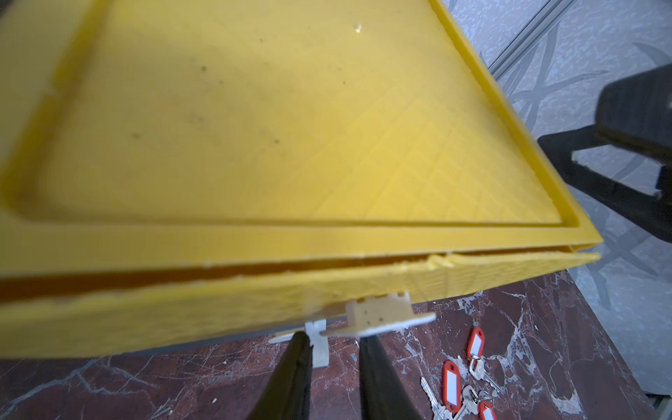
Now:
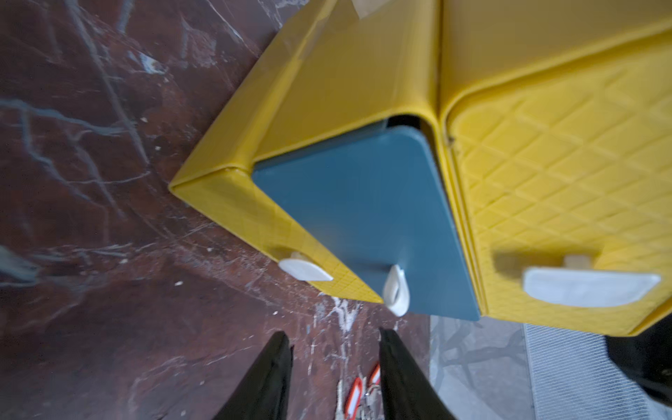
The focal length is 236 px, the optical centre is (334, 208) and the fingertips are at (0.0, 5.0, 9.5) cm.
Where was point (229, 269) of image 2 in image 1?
[249, 364]
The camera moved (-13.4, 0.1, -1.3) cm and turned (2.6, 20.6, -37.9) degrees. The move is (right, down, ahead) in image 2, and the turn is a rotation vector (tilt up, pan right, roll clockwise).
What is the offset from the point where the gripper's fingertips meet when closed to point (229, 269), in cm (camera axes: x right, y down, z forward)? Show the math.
Match in image 1: (249, 364)
Lens distortion: small
With the camera's turn undone = (249, 364) rotated by (-2.6, -20.6, 37.9) degrees = (9, 283)
Parallax in x = 9 - 229 = -220 px
Pixels from centre = 9 - 334 = -325 px
Depth = (focal length × move right - pixels from centre × move ahead) / parallax = (236 × (-13.4) - (-325) × (-1.3)) / (-220) = (-3162.4 - 422.5) / (-220) = -3584.9 / (-220) = 16.3 cm
Right of the camera ≈ -7.2 cm
Down from the camera ≈ 3.9 cm
From the fingertips = (right, down, depth) - fingertips = (-7.2, 3.9, 16.3) - (0.0, 5.0, 9.5) = (-7.2, -1.1, 6.8) cm
Would the fingertips close on that exact spot? no
